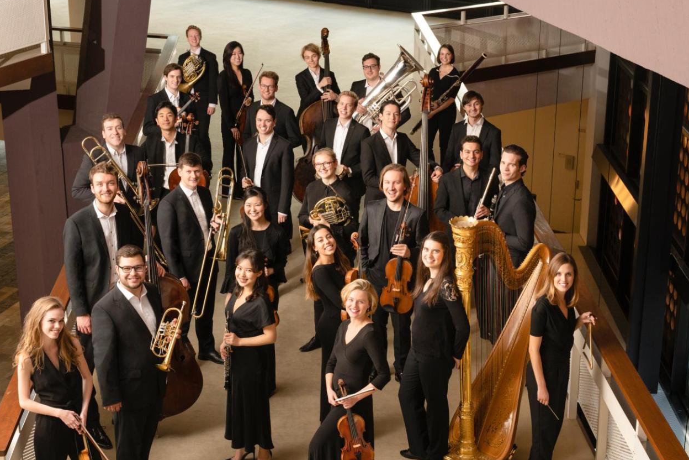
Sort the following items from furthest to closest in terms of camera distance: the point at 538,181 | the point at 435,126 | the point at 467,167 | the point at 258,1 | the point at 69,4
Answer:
the point at 258,1 > the point at 69,4 > the point at 538,181 > the point at 435,126 > the point at 467,167

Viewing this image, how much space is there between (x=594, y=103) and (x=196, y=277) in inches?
365

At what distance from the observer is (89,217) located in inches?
272

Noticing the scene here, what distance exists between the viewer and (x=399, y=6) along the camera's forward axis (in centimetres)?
2499

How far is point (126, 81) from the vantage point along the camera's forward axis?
12.0 metres

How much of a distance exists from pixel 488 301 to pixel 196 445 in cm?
214

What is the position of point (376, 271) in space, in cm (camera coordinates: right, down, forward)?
(21, 28, 744)

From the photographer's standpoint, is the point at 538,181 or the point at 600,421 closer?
the point at 600,421

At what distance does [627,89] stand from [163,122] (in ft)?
26.5

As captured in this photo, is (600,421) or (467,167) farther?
(467,167)

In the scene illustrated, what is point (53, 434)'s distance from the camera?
572cm

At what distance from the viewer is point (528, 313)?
640 cm

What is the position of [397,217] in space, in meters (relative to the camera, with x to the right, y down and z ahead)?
(0.35, -0.09, 7.31)

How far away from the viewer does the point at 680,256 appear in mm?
10651

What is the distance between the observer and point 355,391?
6023mm

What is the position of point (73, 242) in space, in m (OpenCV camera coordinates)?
(-1.71, 0.08, 6.90)

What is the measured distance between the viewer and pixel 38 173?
12067mm

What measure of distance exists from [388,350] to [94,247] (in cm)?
247

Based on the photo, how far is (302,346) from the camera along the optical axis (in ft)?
27.5

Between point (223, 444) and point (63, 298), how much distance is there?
4.89ft

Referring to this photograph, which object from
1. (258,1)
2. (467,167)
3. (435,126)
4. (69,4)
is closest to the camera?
(467,167)

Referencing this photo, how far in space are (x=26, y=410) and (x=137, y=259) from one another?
3.49 ft

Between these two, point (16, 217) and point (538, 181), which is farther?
point (538, 181)
